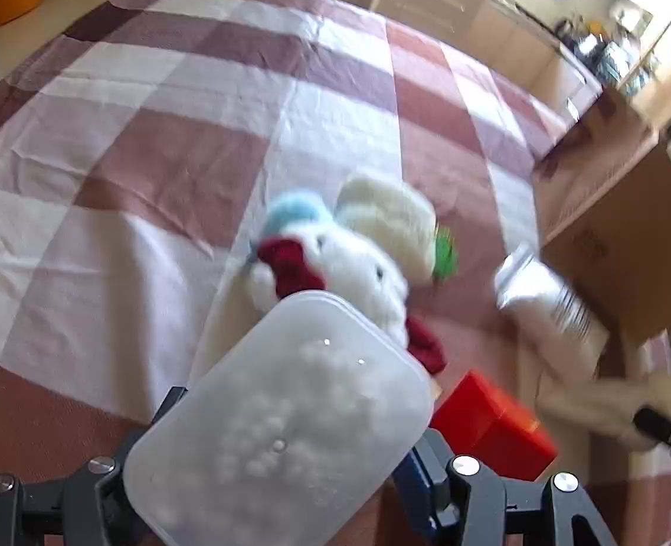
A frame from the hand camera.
* **depth excess of the spot at pixel x=117, y=204 over the spot at pixel x=308, y=318:** 11.1 centimetres
* **farther item, the spot at pixel x=391, y=29 vs the spot at pixel x=441, y=150:** the spot at pixel x=391, y=29
* **the spot at pixel x=150, y=306 depth estimate:** 16.0 centimetres
* **straight-line distance the spot at pixel x=441, y=150 to the spot at pixel x=117, y=204:** 28.0 centimetres
* **camera proximity the spot at pixel x=264, y=12 vs the spot at pixel x=498, y=303:** the spot at pixel x=498, y=303
* **Euclidean distance the spot at pixel x=391, y=29 to the spot at pixel x=498, y=303:** 46.7 centimetres
